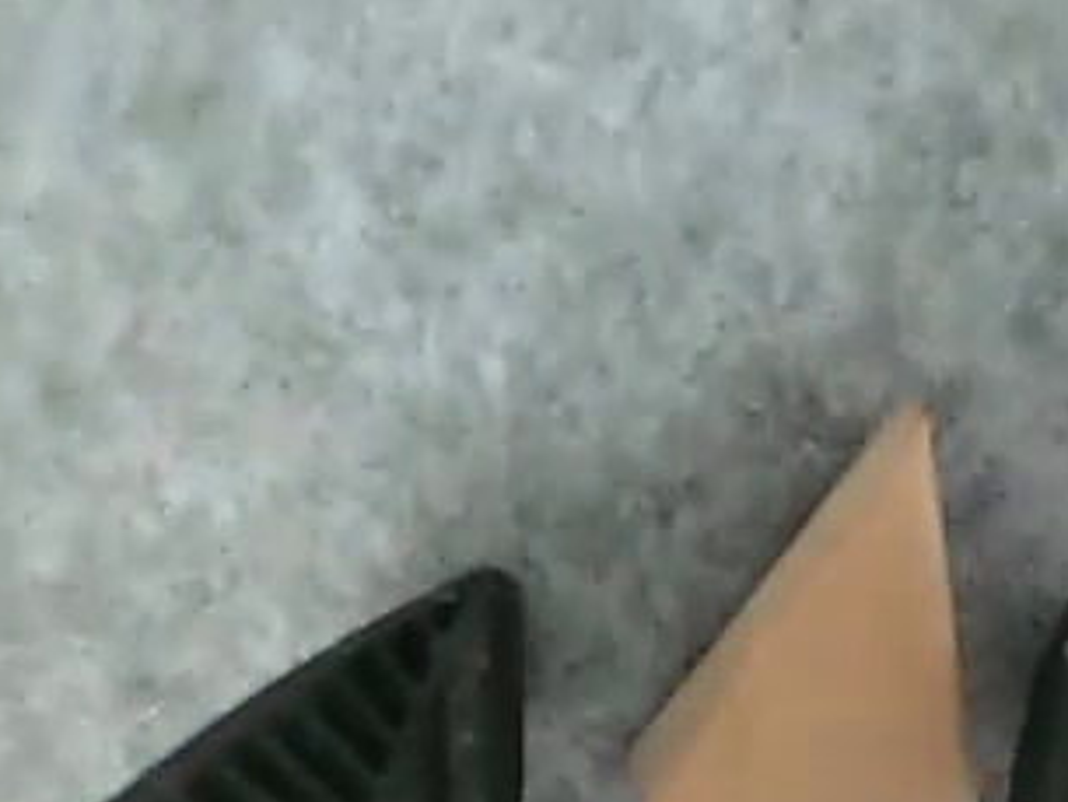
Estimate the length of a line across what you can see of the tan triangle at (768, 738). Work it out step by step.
Real size ~ 2.5 cm
Endpoints: (632, 756), (966, 714)
Size in the image = sqrt((966 - 632)**2 + (756 - 714)**2) = 337 px
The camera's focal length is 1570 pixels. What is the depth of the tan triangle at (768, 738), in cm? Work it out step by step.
Distance = focal length * real size / size in the image = 1570 * 2.5 / 337 = 11.6 cm
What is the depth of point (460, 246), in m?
0.11
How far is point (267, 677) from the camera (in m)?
0.11
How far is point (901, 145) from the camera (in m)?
0.11
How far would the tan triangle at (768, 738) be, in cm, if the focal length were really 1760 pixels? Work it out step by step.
Distance = focal length * real size / size in the image = 1760 * 2.5 / 337 = 13.1 cm
